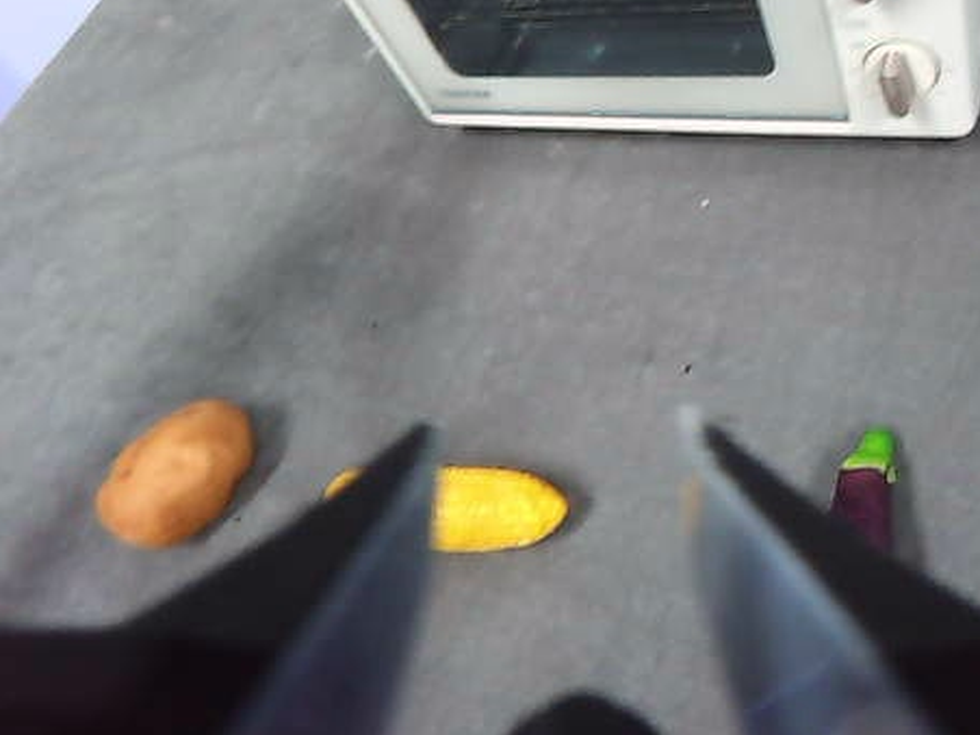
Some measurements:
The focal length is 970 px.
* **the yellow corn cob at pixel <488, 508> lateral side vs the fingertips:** left
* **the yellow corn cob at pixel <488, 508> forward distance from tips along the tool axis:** 11 in
